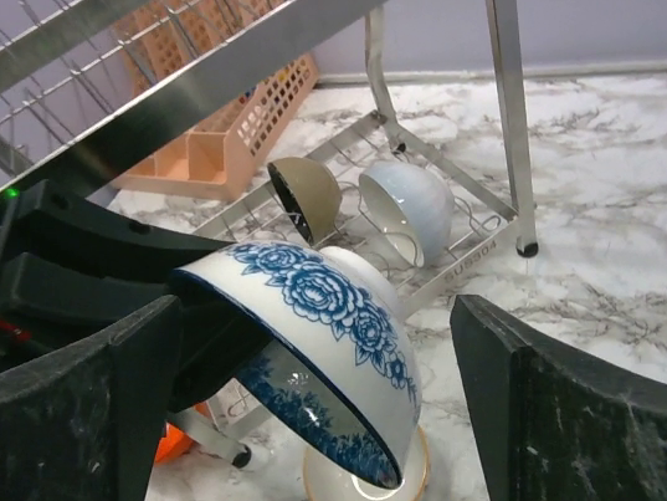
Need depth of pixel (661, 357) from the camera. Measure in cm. Roughly 43 centimetres.
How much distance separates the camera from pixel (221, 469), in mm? I'd estimate 518 millimetres.
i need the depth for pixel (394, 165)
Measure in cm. It's about 49 centimetres away.
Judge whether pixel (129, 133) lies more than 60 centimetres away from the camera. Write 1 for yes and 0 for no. 0
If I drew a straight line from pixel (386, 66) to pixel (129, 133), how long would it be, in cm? Estimated: 67 centimetres.
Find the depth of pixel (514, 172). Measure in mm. Somewhere near 450 millimetres.
